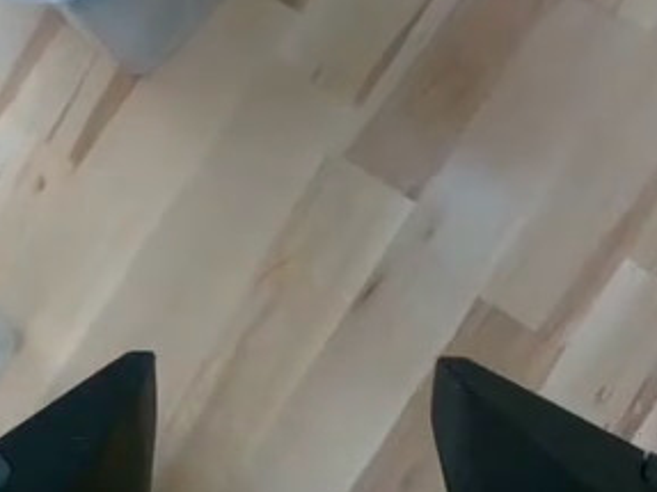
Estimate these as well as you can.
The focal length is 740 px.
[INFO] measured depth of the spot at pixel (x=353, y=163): 33.5 cm.
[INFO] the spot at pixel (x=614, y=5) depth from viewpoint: 35.1 cm.
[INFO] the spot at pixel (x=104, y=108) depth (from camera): 32.9 cm.
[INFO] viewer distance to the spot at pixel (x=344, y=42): 34.0 cm.
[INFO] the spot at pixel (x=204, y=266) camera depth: 32.6 cm.
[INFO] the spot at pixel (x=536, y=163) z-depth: 34.1 cm.
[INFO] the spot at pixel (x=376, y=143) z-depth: 33.7 cm.
